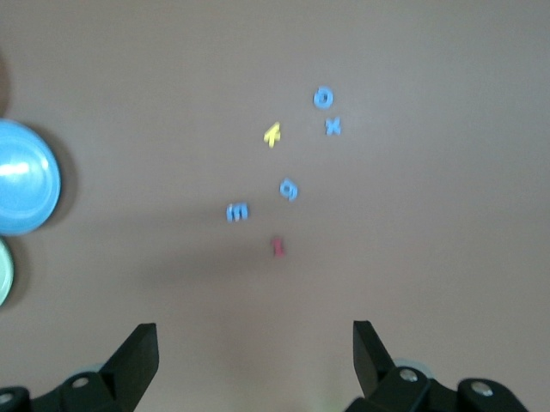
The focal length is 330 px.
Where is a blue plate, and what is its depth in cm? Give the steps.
Location: (29, 171)
Edges: (30, 130), (30, 231)
Apparent span = 231 - 130 = 101 px
Real span: about 18.1 cm
Distance from the camera = focal length * real span / apparent span = 330 * 18.1 / 101 = 59.1 cm
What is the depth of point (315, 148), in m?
0.581
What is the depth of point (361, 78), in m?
0.560
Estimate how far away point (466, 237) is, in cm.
59.7
